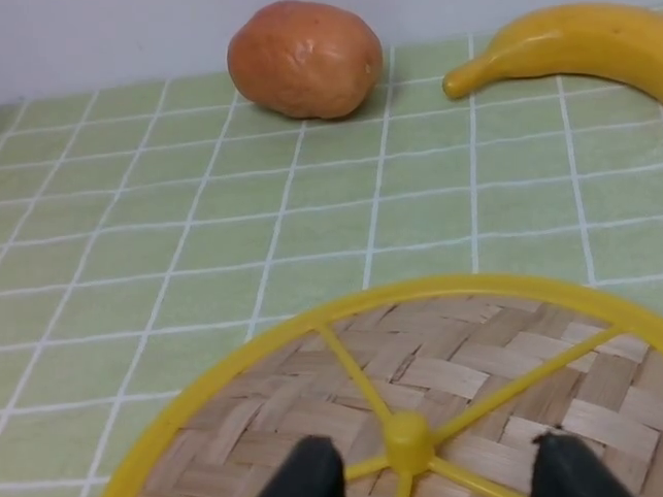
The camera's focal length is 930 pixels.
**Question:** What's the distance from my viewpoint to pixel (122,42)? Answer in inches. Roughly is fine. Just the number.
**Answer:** 21

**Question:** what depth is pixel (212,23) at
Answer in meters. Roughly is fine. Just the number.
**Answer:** 0.53

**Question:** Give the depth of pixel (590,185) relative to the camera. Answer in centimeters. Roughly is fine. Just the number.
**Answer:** 39

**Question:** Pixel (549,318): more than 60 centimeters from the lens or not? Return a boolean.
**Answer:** false

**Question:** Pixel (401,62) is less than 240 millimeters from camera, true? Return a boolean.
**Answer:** false

